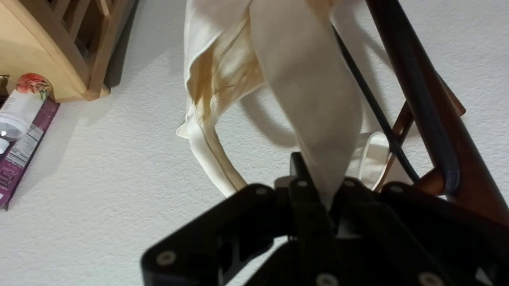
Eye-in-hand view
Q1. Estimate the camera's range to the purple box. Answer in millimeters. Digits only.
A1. 655

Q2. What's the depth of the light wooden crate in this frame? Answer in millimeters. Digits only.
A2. 576

